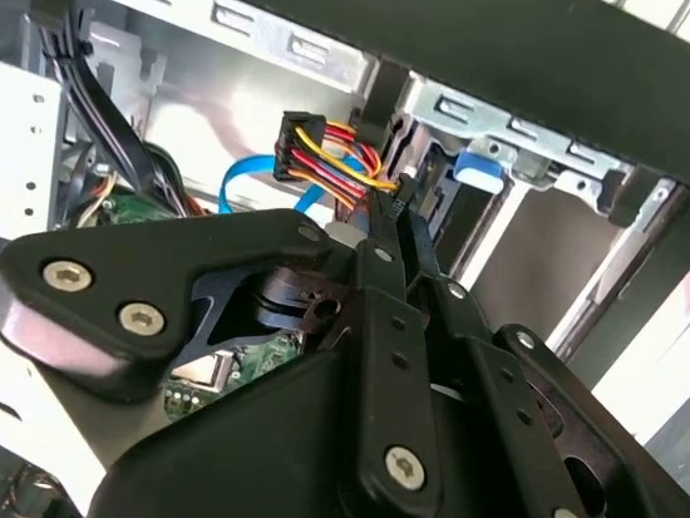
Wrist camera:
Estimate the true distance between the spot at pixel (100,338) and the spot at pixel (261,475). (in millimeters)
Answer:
roughly 28 mm
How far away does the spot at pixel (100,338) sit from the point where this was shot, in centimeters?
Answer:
roughly 6.7 cm
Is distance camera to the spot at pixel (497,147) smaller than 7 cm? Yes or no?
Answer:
no
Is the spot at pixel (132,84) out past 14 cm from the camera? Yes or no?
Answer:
yes
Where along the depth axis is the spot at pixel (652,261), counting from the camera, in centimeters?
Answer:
roughly 17.1 cm
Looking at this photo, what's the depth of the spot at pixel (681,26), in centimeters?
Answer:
roughly 29.9 cm
